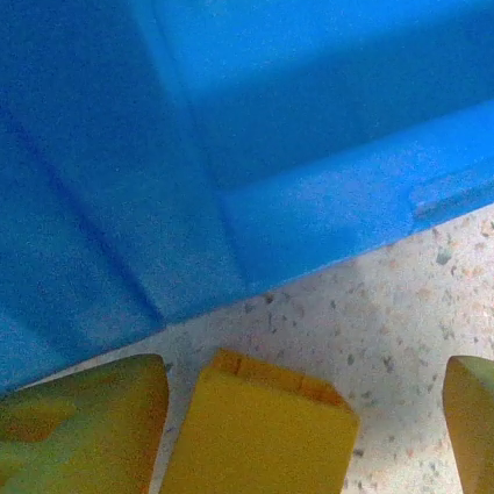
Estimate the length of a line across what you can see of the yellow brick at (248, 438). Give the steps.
Real size ~ 3.3 cm
Opposite edges: (185, 418), (346, 469)
Size in pixels = sqrt((346 - 185)**2 + (469 - 418)**2) = 169 px
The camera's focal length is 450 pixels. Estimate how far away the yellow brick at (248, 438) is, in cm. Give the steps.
Depth = focal length * real size / size in pixels = 450 * 3.3 / 169 = 8.8 cm
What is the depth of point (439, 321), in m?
0.120
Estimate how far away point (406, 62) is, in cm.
12.8
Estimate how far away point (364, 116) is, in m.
0.124
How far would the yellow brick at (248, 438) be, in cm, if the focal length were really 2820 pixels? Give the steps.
Depth = focal length * real size / size in pixels = 2820 * 3.3 / 169 = 55.1 cm
